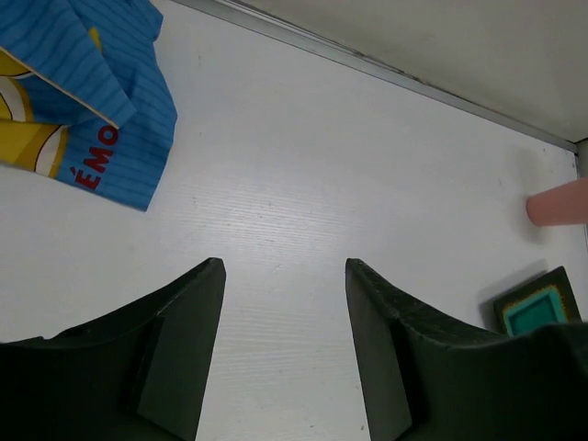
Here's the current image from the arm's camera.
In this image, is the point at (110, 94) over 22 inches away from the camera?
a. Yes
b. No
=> b
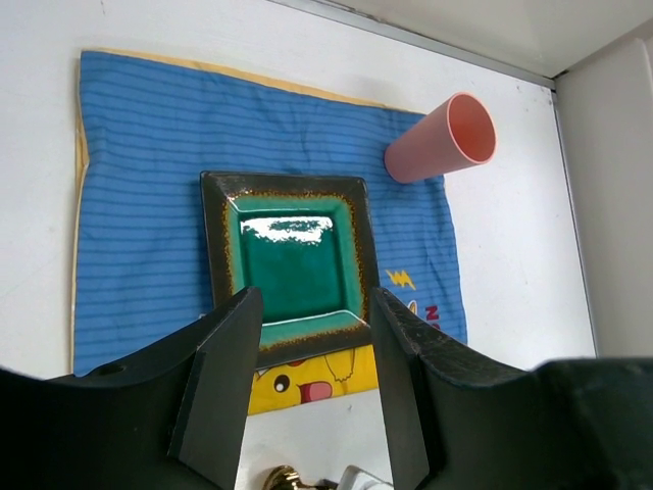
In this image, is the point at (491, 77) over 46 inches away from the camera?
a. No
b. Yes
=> a
